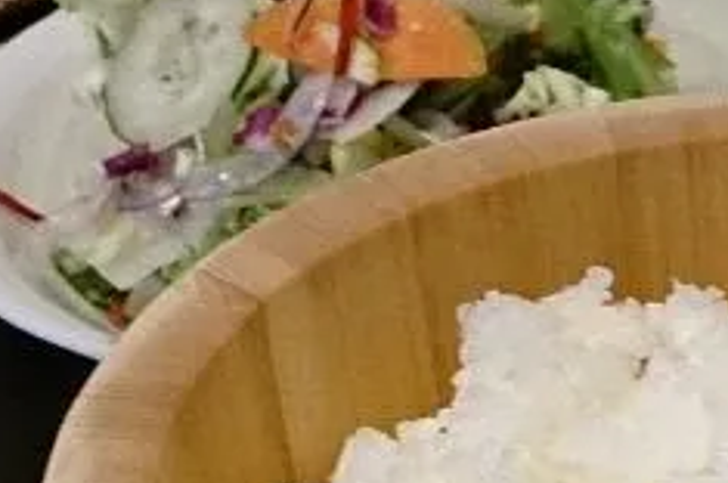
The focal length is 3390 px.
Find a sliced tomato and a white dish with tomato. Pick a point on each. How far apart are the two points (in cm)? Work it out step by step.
Sliced tomato: pixel (394, 51), depth ≈ 73.3 cm
White dish with tomato: pixel (339, 72), depth ≈ 73.0 cm
Difference across the image ≈ 1.3 cm
Depth difference = 73.3 − 73.0 = 0.3 cm
Distance = √(difference across the image² + depth difference²) = √(1.3² + 0.3²) = 1.3 cm
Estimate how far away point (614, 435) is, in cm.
54.2
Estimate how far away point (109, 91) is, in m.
0.734
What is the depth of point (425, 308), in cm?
54.5
